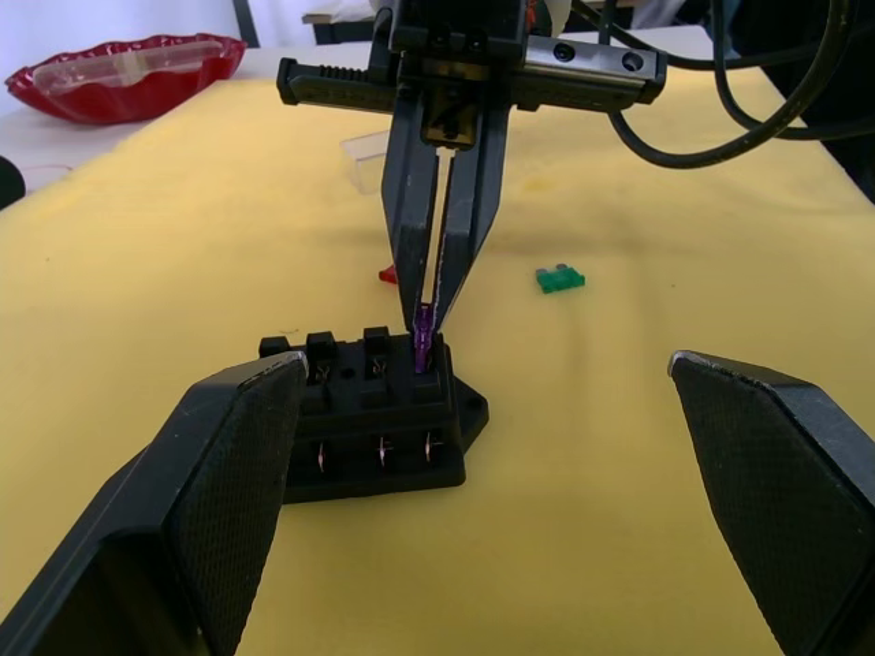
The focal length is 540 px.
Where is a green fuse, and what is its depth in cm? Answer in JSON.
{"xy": [559, 280], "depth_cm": 22.6}
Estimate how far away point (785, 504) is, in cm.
6.9
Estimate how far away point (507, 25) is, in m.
0.148
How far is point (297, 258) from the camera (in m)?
0.272
